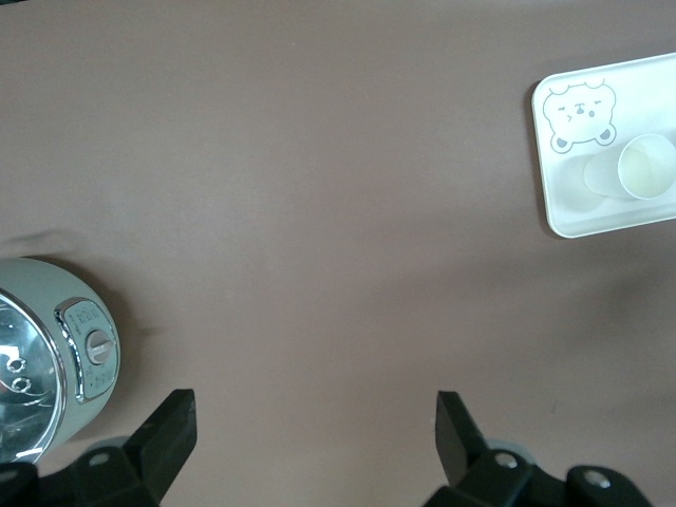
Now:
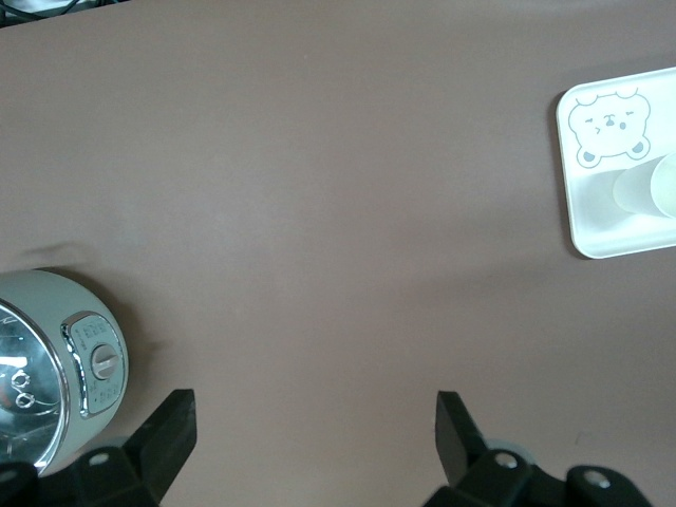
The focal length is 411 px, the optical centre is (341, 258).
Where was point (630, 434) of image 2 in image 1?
[600, 401]
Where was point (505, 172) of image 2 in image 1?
[485, 158]
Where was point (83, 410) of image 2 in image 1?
[79, 395]
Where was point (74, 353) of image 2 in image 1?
[69, 338]
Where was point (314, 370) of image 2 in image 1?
[306, 351]
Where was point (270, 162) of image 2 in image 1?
[260, 148]
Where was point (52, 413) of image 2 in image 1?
[39, 404]
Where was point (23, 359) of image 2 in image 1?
[14, 348]
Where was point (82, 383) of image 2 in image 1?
[78, 369]
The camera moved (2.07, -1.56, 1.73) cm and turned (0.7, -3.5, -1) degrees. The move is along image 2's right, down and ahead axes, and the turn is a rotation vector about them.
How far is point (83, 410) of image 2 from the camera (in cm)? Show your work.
Same point in image 1: (79, 395)
Lens distortion: small
Without the rotation = (79, 395) rotated by (-0.7, 3.5, 1) degrees = (110, 391)
Parallax in x = 110 - 83 = 27 px
Pixels from centre = 110 - 341 = -231 px
Depth = (focal length × move right - pixels from centre × move ahead) / parallax = (411 × 2.07 - (-231) × 1.73) / 27 = (850.77 - (-399.63)) / 27 = 1250.4 / 27 = 46.3 cm
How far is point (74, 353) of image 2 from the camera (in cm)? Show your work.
Same point in image 1: (69, 338)
Lens distortion: small
Without the rotation = (69, 338) rotated by (-0.7, 3.5, 1) degrees = (102, 336)
Parallax in x = 102 - 74 = 28 px
Pixels from centre = 102 - 341 = -239 px
Depth = (focal length × move right - pixels from centre × move ahead) / parallax = (411 × 2.07 - (-239) × 1.73) / 28 = (850.77 - (-413.47)) / 28 = 1264.24 / 28 = 45.2 cm
